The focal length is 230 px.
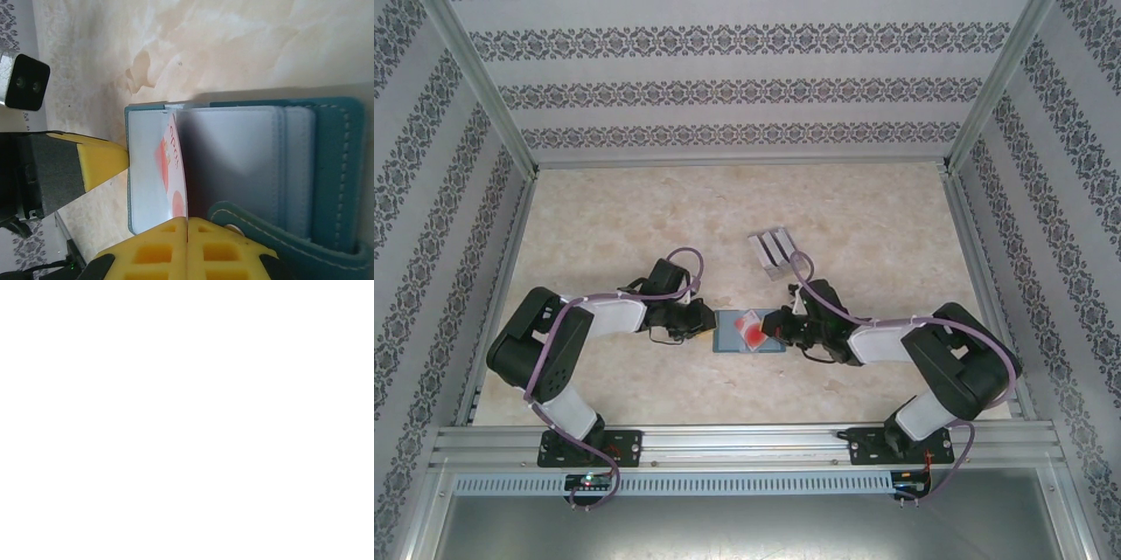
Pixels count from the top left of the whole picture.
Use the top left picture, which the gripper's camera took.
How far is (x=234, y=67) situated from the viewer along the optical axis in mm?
98

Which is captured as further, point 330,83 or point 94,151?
point 94,151

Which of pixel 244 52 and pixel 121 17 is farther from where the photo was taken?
pixel 121 17

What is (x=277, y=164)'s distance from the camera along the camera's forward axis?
75mm

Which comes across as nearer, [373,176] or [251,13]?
[373,176]

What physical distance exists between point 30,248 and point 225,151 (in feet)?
2.465

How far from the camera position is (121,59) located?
0.611ft

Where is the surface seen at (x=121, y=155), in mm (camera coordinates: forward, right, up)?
(180, -51, -10)

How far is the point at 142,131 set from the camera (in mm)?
164

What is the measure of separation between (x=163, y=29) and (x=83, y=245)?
394mm

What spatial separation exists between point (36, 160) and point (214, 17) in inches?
5.81

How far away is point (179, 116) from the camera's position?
11.8cm

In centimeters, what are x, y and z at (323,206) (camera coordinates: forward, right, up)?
(6.8, 4.0, -1.9)

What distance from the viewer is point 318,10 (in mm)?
70

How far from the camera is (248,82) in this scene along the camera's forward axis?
3.69 inches

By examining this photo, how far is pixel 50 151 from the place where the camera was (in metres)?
0.160

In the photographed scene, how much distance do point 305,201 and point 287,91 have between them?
3.8 cm
